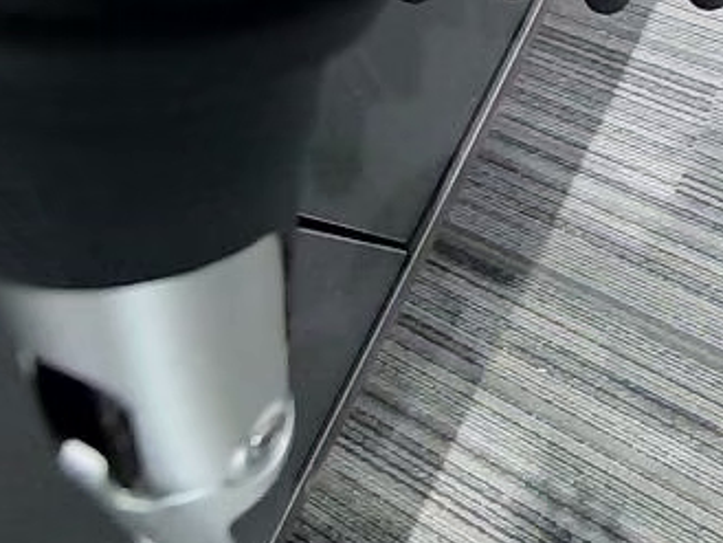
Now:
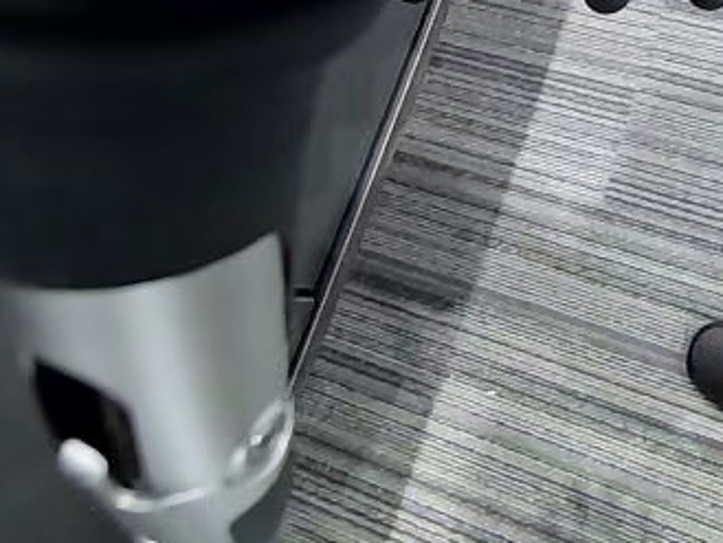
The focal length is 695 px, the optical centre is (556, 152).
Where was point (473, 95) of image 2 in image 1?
[552, 75]
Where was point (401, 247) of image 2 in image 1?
[467, 216]
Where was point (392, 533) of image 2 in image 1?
[431, 492]
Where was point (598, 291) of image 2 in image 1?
[660, 284]
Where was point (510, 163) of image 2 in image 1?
[583, 147]
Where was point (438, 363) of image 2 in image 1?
[492, 334]
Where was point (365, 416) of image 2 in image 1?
[416, 376]
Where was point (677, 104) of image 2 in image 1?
out of view
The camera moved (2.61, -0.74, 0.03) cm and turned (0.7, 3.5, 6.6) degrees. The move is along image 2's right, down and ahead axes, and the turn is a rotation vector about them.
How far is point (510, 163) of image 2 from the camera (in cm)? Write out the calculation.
Same point in image 1: (583, 147)
Lens distortion: small
Without the rotation = (583, 147) rotated by (-0.7, -3.5, -6.6) degrees = (540, 155)
Shift in x = 540 − 510 = 30 px
Pixels from centre = 540 − 556 = -16 px
Depth = (focal length × move right − pixels from centre × move ahead) / shift = (695 × 2.61 − (-16) × 0.03) / 30 = (1813.95 − (-0.48)) / 30 = 1814.43 / 30 = 60.5 cm
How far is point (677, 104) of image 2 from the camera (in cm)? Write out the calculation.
Same point in image 1: out of view, so can't triangulate
Depth by eye ≈ 59.3 cm
